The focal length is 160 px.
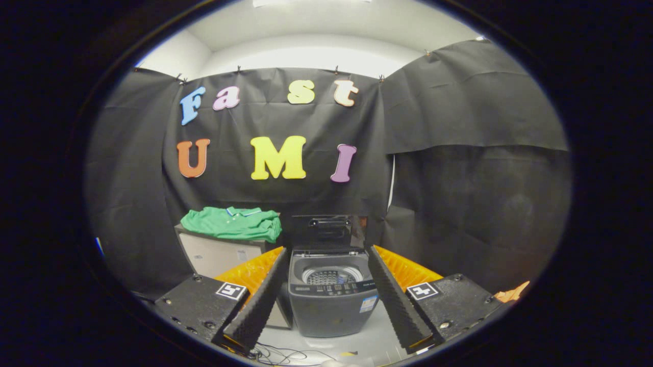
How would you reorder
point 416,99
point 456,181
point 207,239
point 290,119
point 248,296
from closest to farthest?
point 248,296, point 207,239, point 456,181, point 416,99, point 290,119

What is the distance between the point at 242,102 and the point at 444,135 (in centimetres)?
121.9

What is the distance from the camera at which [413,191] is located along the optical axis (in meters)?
0.872

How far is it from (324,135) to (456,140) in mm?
771

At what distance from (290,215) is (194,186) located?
751 millimetres

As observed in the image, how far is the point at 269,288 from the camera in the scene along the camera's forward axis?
81mm

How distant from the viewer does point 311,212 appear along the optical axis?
3.528ft

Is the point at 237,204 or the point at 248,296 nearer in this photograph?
the point at 248,296

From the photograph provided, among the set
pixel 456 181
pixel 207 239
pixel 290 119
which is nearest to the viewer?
pixel 207 239

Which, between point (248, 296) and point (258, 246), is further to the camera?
point (258, 246)

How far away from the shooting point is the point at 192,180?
84.7cm

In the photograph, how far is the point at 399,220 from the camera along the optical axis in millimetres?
966

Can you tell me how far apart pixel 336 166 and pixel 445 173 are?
66.6 cm

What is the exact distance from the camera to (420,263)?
0.737 meters

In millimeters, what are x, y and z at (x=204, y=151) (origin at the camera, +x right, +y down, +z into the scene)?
(-862, -265, 849)

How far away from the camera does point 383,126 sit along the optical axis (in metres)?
1.053

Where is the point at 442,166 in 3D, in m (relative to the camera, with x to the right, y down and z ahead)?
(0.549, -0.108, 0.672)

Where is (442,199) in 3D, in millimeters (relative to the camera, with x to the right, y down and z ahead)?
(549, 77, 674)

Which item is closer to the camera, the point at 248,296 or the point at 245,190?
the point at 248,296

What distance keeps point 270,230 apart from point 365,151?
0.861m

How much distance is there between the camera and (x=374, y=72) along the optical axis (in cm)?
100.4

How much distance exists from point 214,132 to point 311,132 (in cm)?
68.8

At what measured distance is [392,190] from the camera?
106.7cm
